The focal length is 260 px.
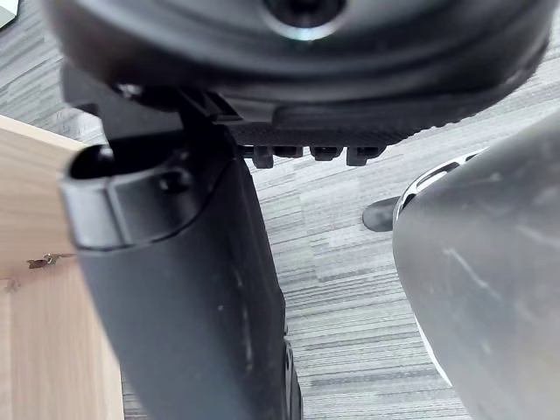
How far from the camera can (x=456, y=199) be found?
14.2cm

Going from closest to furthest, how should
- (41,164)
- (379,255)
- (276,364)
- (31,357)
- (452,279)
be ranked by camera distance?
(276,364)
(452,279)
(41,164)
(379,255)
(31,357)

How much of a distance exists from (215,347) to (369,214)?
56.6cm

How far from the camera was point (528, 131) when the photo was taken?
12.0 centimetres

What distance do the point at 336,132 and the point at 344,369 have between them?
622mm

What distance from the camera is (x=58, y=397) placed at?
723 millimetres

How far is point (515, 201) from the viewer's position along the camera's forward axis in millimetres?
107

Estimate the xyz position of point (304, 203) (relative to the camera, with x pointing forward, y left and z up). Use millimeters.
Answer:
(643, -46, 27)

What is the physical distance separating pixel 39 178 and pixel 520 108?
82.1 cm

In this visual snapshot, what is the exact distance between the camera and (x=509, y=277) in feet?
0.359

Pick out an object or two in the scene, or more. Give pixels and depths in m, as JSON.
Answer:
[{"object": "wood panel", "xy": [36, 262], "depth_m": 0.637}]

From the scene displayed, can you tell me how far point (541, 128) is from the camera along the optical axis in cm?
11.0

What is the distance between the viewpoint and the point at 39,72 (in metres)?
1.008

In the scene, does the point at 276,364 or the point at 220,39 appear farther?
the point at 276,364

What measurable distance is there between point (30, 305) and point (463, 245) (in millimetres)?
1117

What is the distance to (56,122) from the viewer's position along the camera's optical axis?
0.945m

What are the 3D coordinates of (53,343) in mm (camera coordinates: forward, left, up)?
(746, 667, -369)

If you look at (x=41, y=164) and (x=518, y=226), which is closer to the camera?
(x=518, y=226)
